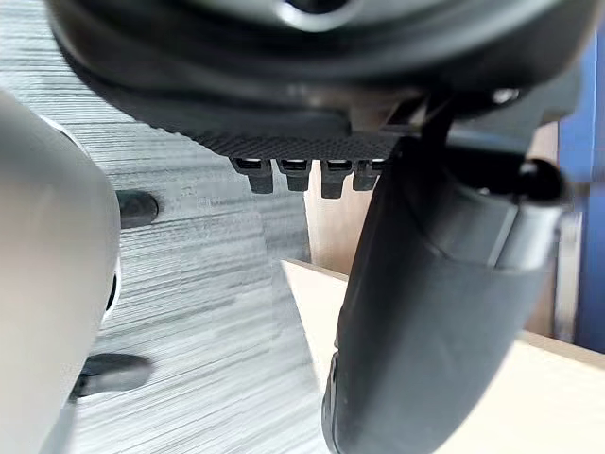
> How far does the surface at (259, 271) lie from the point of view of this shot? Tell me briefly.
Looks like 659 mm.
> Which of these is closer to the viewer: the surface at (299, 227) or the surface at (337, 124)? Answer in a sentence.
The surface at (337, 124) sits closer.
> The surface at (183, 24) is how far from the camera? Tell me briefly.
Estimated at 39 mm.
